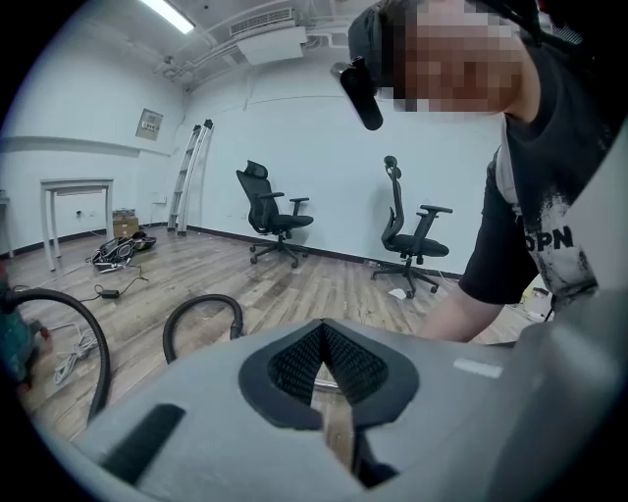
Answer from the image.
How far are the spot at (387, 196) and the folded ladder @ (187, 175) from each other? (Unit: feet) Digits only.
9.5

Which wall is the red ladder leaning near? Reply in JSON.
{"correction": "The ladder is silver-grey, not red.", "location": "near the back corner, where the left and back walls meet"}

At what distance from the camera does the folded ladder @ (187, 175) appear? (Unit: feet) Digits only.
5.7

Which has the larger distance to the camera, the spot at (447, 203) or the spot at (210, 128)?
spot at (210, 128)

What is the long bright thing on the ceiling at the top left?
A ceiling light

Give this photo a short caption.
Person leaning beside a gripper in a sparse room

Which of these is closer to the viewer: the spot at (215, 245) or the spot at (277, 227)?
spot at (277, 227)

